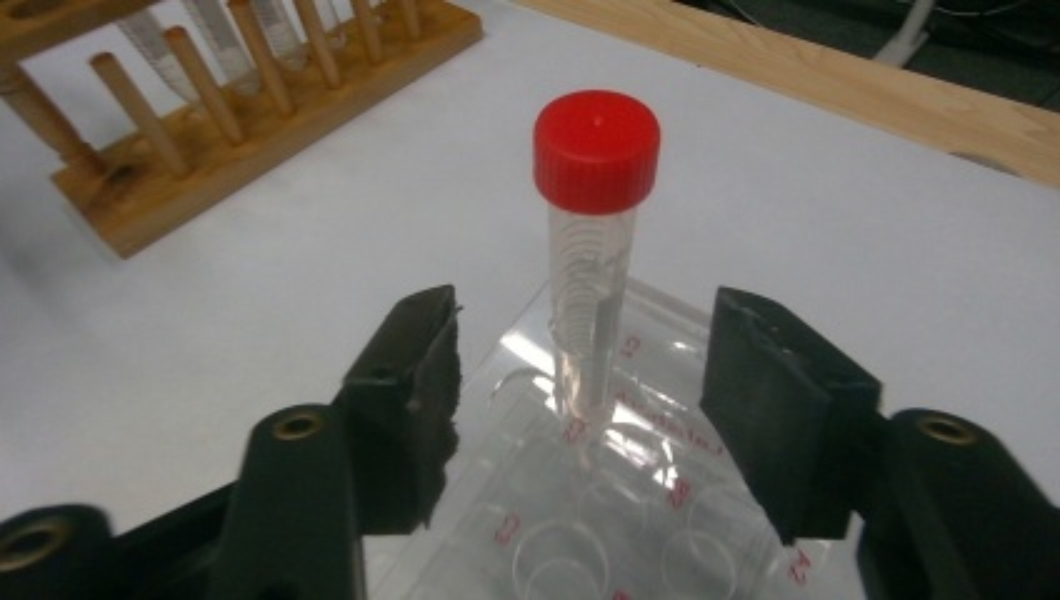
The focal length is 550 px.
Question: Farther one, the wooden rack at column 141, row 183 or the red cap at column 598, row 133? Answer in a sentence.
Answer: Looking at the wooden rack at column 141, row 183 and the red cap at column 598, row 133, the one further back is the wooden rack.

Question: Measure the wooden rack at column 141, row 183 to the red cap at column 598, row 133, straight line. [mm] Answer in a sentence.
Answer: The distance from the wooden rack at column 141, row 183 to the red cap at column 598, row 133 is 265mm.

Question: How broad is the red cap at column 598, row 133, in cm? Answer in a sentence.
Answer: To grasp the red cap at column 598, row 133, the gripper must open about 2cm.

